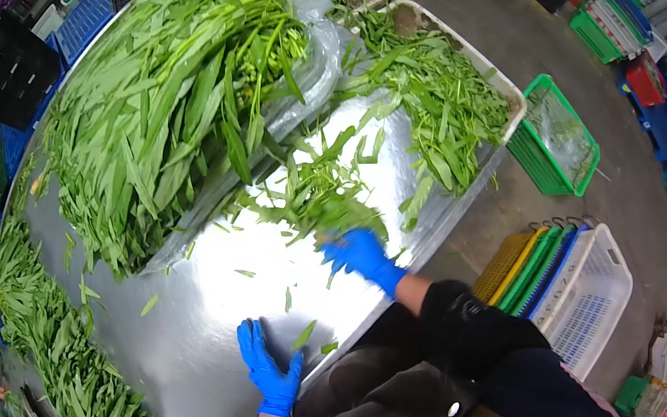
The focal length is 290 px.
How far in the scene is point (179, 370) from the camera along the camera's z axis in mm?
480

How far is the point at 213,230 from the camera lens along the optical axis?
20.13 inches

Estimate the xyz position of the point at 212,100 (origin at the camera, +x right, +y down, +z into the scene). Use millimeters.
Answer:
(-155, -138, 320)

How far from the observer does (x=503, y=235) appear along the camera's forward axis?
1.297 metres

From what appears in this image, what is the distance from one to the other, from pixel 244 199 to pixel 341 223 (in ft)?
0.633

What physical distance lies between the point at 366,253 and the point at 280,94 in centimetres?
27.9

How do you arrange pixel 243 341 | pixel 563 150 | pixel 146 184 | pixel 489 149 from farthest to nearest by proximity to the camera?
pixel 563 150 > pixel 489 149 > pixel 243 341 > pixel 146 184

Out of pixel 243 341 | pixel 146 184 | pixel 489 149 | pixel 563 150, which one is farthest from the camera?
pixel 563 150

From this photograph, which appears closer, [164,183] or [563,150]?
[164,183]

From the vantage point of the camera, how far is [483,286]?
3.728 feet

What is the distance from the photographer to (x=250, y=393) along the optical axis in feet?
1.590

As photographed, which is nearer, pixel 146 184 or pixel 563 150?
pixel 146 184

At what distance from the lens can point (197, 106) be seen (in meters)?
0.318

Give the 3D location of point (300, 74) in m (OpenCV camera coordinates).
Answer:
(-0.052, -0.205, 0.398)

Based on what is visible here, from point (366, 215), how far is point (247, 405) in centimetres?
47.2

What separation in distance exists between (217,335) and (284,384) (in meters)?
0.171

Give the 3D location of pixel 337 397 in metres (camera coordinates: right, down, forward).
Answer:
(0.001, 0.274, 0.348)

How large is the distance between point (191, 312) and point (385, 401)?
42.7 centimetres

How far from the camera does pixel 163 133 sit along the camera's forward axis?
11.89 inches

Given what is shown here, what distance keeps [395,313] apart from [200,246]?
0.382 metres

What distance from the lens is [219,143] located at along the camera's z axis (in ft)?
1.227

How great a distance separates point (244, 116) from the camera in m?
0.391
